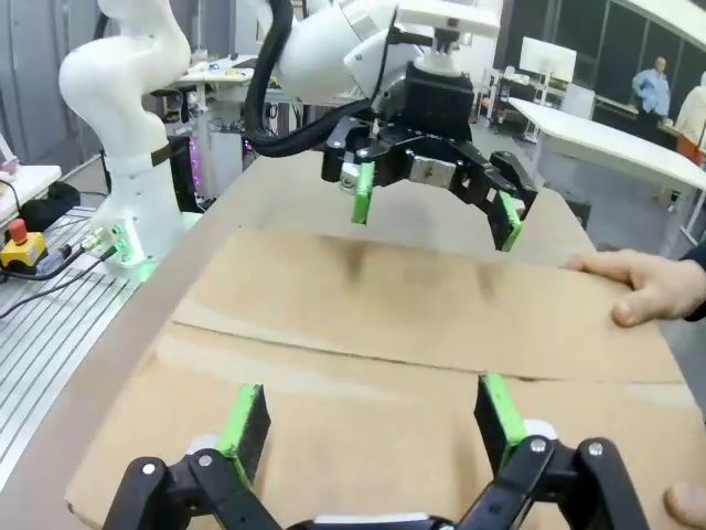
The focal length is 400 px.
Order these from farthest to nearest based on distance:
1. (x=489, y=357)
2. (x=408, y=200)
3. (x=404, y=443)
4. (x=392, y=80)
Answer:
1. (x=408, y=200)
2. (x=392, y=80)
3. (x=489, y=357)
4. (x=404, y=443)

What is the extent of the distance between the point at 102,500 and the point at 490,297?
9.83 inches

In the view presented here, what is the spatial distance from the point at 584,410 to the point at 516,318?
0.079 m

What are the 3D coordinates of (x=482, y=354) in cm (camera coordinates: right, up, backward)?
(7.1, -4.6, -21.7)

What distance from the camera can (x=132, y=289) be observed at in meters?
0.592

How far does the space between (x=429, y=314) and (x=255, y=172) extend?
50.9cm

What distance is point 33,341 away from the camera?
471 millimetres

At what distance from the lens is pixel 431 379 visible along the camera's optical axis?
0.201 metres

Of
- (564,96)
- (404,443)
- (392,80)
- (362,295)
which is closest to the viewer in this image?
(404,443)

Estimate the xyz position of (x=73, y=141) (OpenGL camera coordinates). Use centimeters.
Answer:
(-243.3, 112.3, -268.4)

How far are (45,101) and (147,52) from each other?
2.901m

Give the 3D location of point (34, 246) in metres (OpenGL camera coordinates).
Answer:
(-0.617, 0.051, -0.587)

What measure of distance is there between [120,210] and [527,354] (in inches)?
25.30

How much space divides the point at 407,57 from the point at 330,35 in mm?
94

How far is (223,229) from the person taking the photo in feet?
1.647

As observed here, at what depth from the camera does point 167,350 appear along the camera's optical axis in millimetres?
205

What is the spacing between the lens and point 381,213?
1.861 ft

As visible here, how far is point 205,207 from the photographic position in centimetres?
221.6

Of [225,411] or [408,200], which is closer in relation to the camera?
[225,411]

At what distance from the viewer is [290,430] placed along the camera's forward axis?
0.171 metres

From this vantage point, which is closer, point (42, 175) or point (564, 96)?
point (42, 175)

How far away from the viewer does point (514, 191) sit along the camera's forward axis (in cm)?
26.6

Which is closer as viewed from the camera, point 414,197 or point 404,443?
point 404,443
